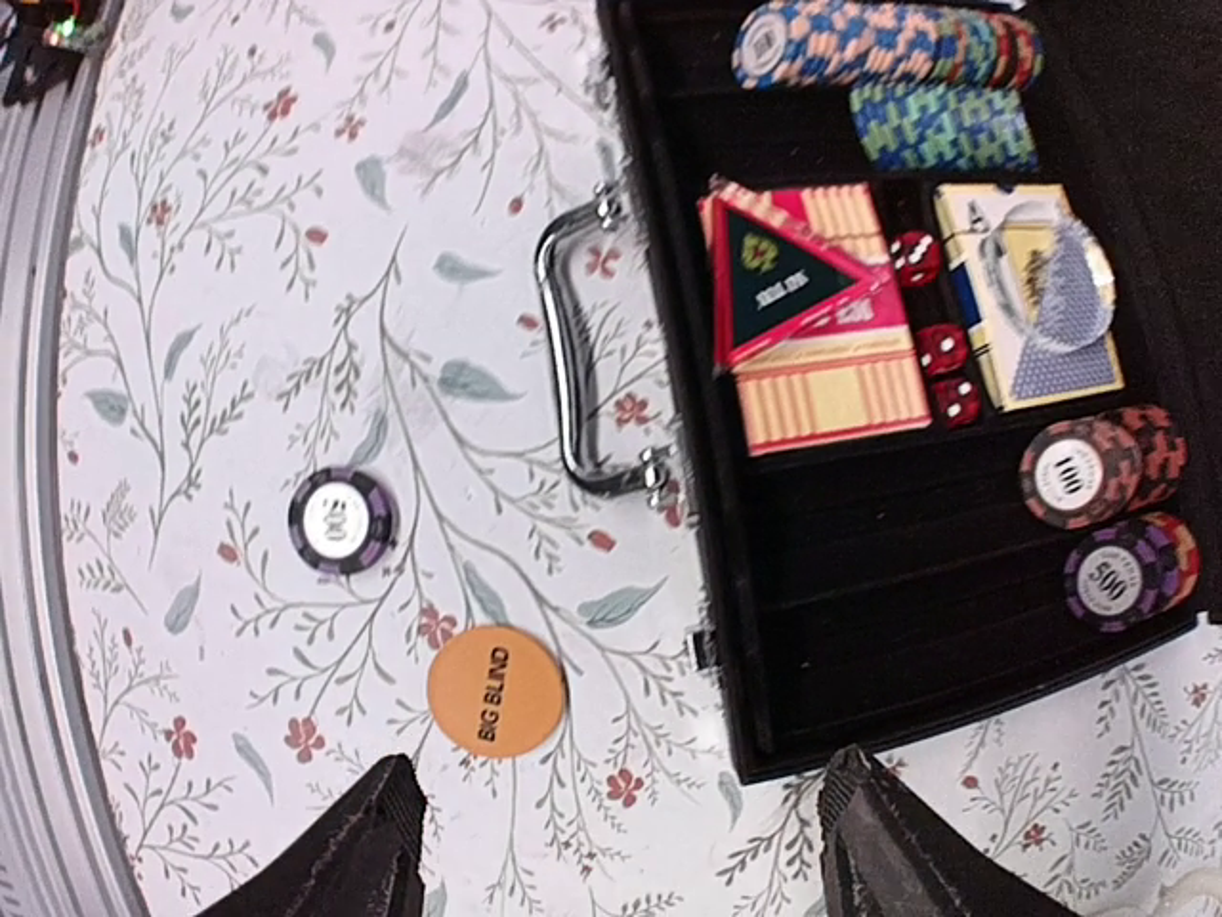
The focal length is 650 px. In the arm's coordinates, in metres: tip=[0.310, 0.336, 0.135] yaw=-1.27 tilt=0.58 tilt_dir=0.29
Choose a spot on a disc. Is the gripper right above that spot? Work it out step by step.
Disc: at (340, 514)
Going straight down, the gripper lands at: (619, 655)
Offset right in the picture: about -0.098 m
Offset up in the picture: about 0.050 m
Picture right, in the arm's axes = (cos(yaw), sin(yaw)) = (cos(-1.27), sin(-1.27)) = (0.296, -0.955)
Picture up, in the arm's axes = (-sin(yaw), cos(yaw)) = (0.955, 0.296)
Move = offset right * picture right + offset up * picture up = -0.098 * (0.296, -0.955) + 0.050 * (0.955, 0.296) = (0.019, 0.108) m
New position = tip + move = (0.310, 0.336) + (0.019, 0.108) = (0.329, 0.444) m
Length of the move = sqrt(0.019^2 + 0.108^2) = 0.110 m
Lined up (within 0.02 m)? 0.110 >= 0.02, so no
